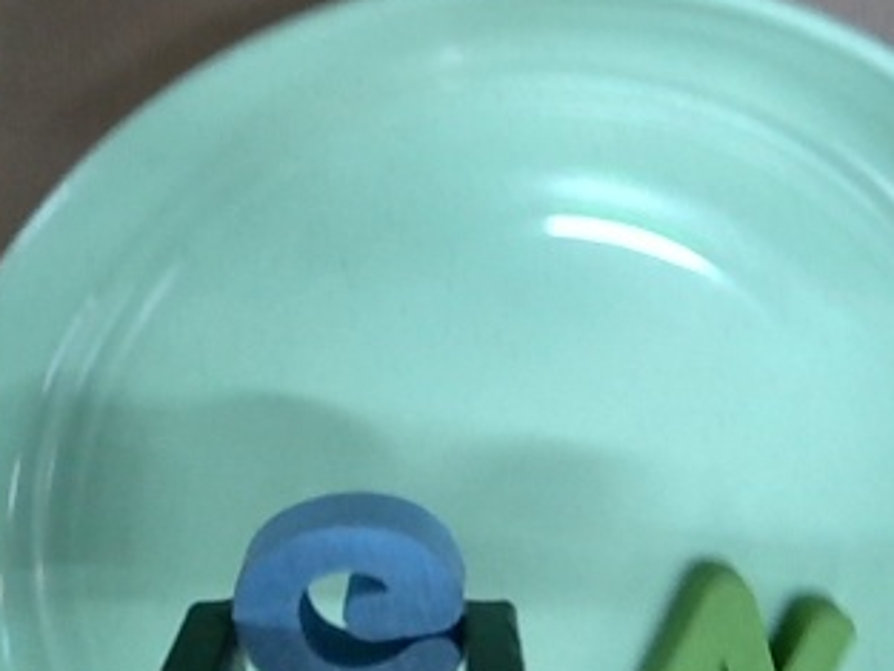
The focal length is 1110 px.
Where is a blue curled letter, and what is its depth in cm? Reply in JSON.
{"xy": [395, 652], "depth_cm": 14.3}
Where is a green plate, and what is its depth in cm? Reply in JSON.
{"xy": [624, 266], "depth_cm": 18.0}
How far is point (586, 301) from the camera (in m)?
0.181
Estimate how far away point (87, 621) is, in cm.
18.4
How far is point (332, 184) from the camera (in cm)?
17.3
